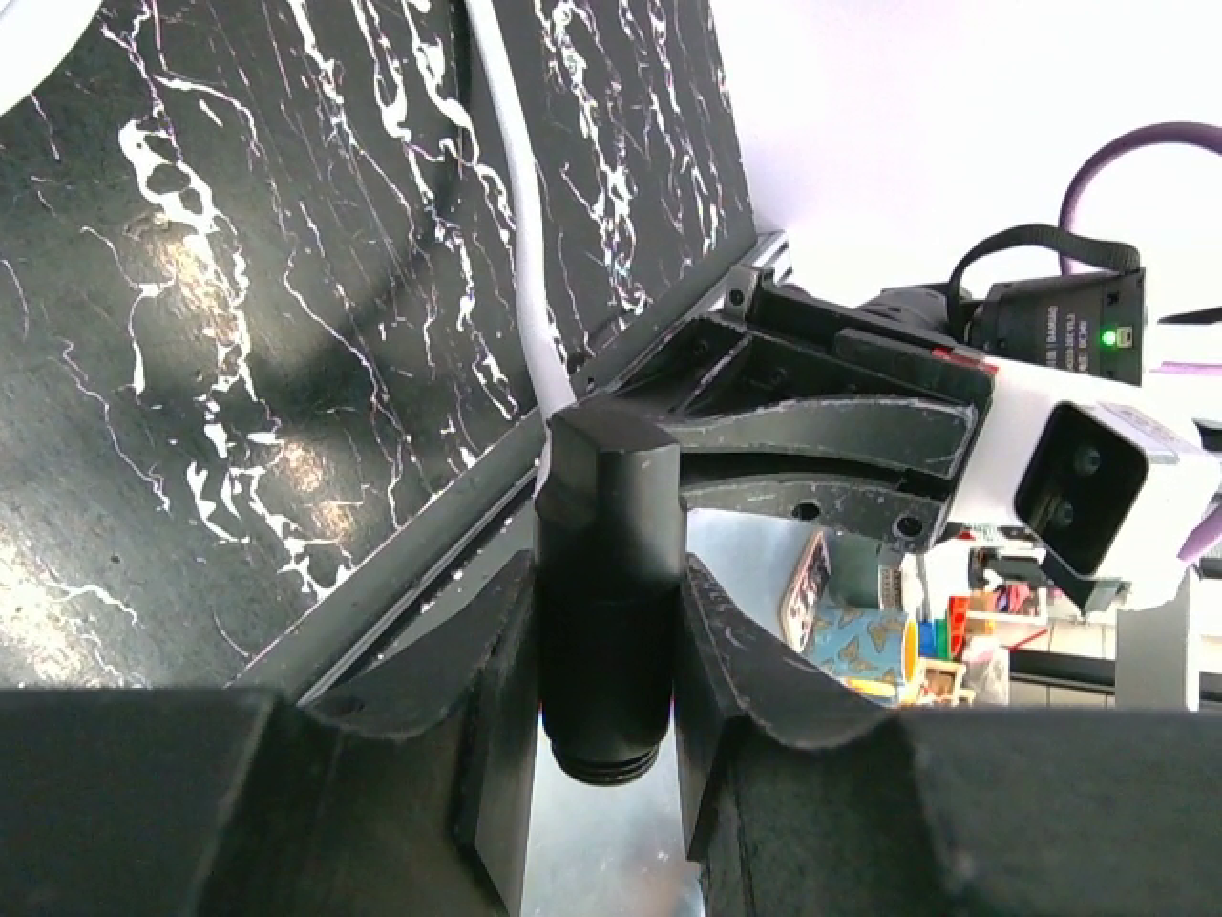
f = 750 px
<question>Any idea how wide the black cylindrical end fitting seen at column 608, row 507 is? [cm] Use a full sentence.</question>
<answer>In reality, the black cylindrical end fitting seen at column 608, row 507 is 2.3 centimetres wide.</answer>
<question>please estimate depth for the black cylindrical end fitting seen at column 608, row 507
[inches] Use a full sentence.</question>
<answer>The z-distance from the camera to the black cylindrical end fitting seen at column 608, row 507 is 4.4 inches.</answer>
